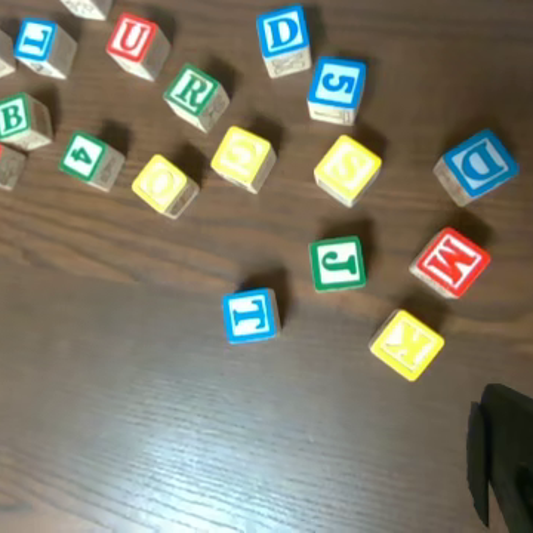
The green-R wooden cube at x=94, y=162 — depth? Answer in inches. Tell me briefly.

The estimated depth of the green-R wooden cube at x=94, y=162 from the camera is 13.1 in.

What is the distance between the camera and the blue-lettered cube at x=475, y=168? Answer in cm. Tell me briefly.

From the viewpoint of this photo, the blue-lettered cube at x=475, y=168 is 27.2 cm away.

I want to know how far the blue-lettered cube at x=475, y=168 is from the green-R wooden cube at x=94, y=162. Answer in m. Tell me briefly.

Straight-line distance, the blue-lettered cube at x=475, y=168 to the green-R wooden cube at x=94, y=162: 0.241 m.

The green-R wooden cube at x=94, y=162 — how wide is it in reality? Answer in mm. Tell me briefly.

In reality, the green-R wooden cube at x=94, y=162 is 39 mm wide.

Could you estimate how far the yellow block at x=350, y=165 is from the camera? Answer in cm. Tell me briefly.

In this image, the depth of the yellow block at x=350, y=165 is roughly 28.9 cm.

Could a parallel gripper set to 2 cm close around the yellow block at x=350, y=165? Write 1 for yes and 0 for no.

0

